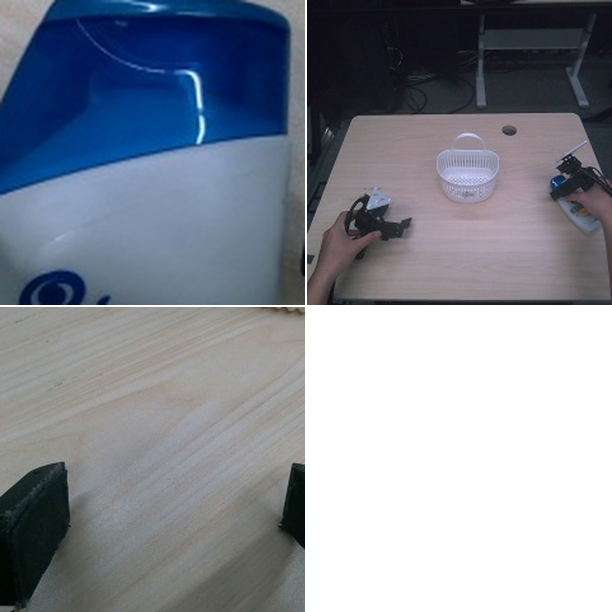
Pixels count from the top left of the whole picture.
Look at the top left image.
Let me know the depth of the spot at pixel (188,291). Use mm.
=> Roughly 72 mm from the viewpoint.
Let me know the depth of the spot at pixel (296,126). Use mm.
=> Roughly 121 mm from the viewpoint.
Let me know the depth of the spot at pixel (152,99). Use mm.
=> Roughly 75 mm from the viewpoint.
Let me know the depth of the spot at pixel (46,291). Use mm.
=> Roughly 70 mm from the viewpoint.
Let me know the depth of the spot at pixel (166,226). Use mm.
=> Roughly 73 mm from the viewpoint.
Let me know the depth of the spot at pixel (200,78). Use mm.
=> Roughly 76 mm from the viewpoint.
